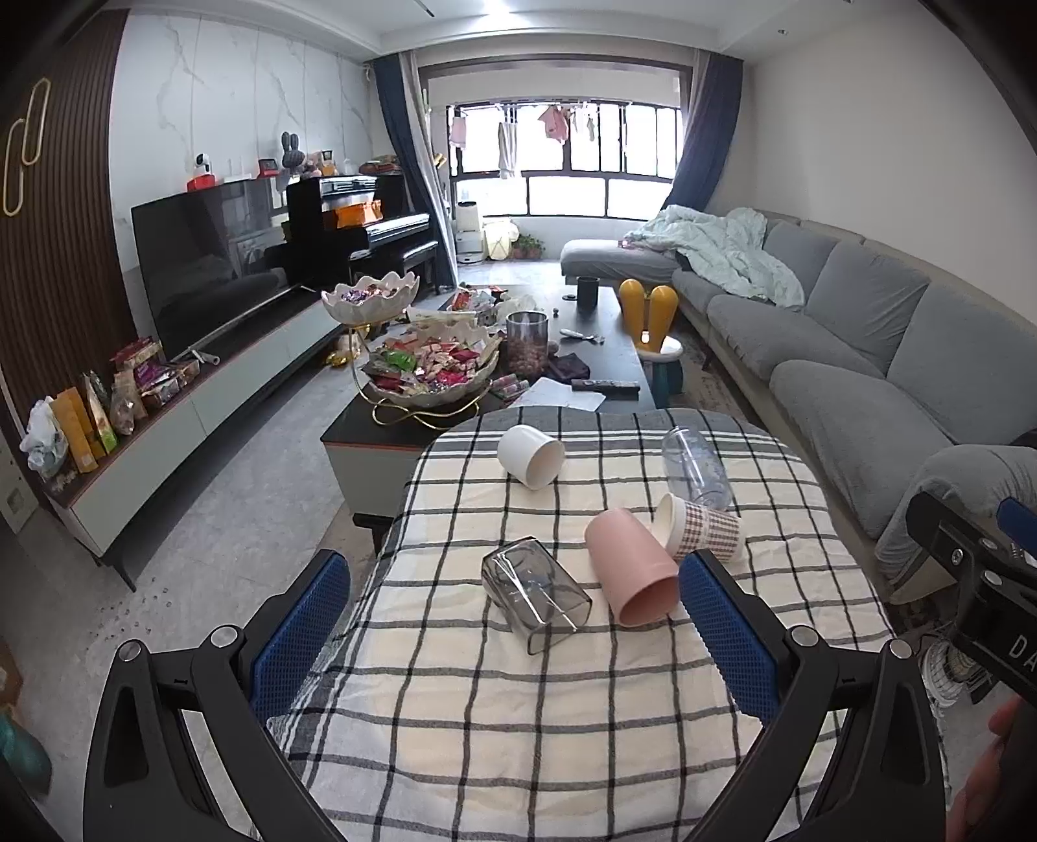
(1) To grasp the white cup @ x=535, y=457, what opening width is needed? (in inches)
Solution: approximately 3.3 in
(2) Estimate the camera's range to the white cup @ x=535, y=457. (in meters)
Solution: approximately 0.465 m
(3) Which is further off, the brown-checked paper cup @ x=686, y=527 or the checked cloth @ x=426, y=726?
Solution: the brown-checked paper cup
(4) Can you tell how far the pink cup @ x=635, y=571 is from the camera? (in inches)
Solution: approximately 12.5 in
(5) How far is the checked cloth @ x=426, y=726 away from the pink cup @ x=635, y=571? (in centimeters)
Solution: approximately 22.2 cm
